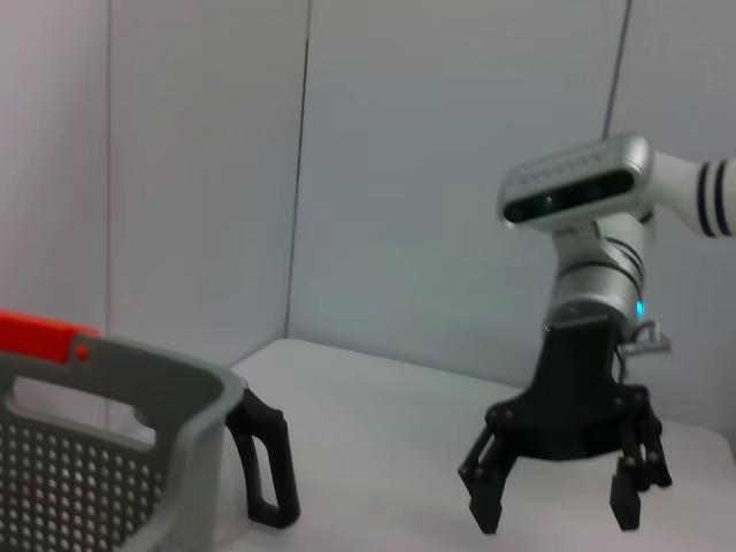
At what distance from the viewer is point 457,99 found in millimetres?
856

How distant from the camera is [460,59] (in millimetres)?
845

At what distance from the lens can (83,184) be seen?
1.892ft

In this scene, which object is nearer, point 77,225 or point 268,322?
point 77,225

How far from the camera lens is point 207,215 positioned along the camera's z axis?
2.477 ft

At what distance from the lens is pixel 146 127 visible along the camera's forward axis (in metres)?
0.64

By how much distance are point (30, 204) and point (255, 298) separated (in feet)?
1.28

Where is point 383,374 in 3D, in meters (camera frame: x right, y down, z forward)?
(0.029, 0.120, 0.898)

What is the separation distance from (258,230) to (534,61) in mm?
383

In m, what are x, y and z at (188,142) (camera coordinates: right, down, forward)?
(-0.172, -0.138, 0.699)

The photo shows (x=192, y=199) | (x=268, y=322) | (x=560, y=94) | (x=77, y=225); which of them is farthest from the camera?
(x=268, y=322)

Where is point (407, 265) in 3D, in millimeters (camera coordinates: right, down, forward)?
(62, -21, 924)

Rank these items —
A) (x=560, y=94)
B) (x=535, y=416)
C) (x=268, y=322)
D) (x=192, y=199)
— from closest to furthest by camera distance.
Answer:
(x=535, y=416)
(x=192, y=199)
(x=560, y=94)
(x=268, y=322)

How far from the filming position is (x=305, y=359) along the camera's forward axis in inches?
36.27

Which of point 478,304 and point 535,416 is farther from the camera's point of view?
point 478,304

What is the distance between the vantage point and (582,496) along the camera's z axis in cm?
66.0

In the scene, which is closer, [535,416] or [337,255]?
[535,416]

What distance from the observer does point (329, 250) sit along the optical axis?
957 mm

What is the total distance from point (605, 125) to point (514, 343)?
0.936 feet

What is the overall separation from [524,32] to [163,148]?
1.427 ft

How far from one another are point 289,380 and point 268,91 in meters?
0.35

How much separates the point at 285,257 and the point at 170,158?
30.4 cm

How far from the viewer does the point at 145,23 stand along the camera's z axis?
0.61m
